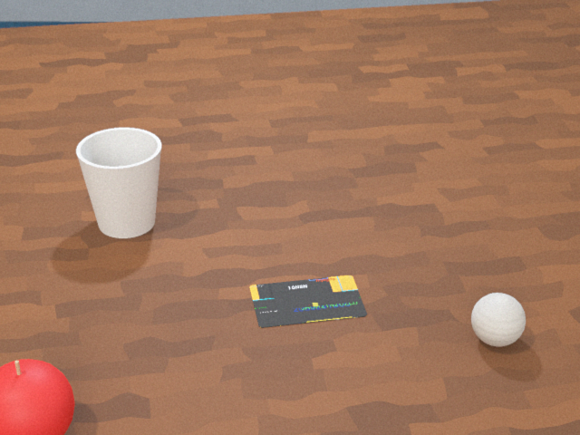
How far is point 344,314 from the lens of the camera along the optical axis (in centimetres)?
73.2

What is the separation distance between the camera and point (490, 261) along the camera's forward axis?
31.26 inches

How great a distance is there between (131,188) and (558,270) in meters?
0.365

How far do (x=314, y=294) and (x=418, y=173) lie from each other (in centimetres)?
22.2

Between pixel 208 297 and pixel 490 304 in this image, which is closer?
pixel 490 304

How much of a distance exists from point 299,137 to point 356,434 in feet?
1.377

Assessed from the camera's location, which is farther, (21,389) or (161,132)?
(161,132)

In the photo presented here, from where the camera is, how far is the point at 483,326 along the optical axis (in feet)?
2.244

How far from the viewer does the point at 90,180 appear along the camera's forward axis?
2.579ft

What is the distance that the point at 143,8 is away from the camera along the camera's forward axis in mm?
3734

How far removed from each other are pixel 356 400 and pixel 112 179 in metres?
0.278

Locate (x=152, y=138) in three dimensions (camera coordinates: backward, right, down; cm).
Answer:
(-81.3, -12.0, -6.9)

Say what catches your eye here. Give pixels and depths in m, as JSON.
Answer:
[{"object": "ball", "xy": [498, 319], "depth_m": 0.678}]

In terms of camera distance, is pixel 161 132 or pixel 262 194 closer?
pixel 262 194

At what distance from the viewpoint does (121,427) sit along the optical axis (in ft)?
2.067

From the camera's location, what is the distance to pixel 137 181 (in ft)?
2.567

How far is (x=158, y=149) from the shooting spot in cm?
79.5

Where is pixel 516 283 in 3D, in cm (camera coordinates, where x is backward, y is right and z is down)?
(-76.9, 18.6, 5.4)
